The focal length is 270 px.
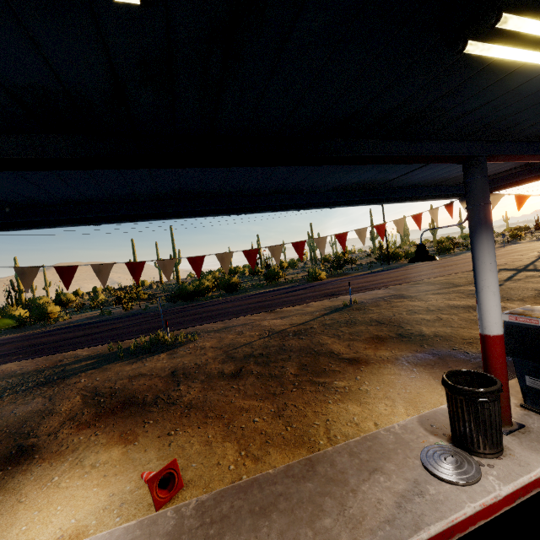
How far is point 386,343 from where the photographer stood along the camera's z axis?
7.99m

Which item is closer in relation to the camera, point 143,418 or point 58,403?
point 143,418

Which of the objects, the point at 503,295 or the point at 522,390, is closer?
the point at 522,390

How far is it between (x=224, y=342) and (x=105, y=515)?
645 cm

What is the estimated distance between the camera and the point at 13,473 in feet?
14.6

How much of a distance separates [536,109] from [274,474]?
5.35 meters

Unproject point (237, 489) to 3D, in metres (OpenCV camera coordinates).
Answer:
(-0.41, 2.79, 3.43)

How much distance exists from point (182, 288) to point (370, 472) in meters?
21.5

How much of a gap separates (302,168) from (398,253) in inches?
1305

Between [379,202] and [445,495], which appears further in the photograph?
[379,202]

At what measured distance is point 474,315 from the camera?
9.37 m

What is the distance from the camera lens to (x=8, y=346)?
14266 millimetres

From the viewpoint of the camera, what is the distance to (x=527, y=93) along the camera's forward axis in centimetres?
258

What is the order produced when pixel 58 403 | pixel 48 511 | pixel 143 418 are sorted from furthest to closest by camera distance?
pixel 58 403, pixel 143 418, pixel 48 511

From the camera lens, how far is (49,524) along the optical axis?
3.47 metres

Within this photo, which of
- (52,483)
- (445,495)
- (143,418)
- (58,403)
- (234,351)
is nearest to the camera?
(445,495)

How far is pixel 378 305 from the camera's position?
12.4 meters

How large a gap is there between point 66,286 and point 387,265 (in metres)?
31.1

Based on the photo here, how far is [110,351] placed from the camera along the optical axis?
34.7 ft

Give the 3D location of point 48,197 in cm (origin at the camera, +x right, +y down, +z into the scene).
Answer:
(-308, -102, 376)

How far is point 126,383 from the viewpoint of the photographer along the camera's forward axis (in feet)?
24.2

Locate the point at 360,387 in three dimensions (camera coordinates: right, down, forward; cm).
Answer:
(196, 254, 582)

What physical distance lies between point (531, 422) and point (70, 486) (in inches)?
271
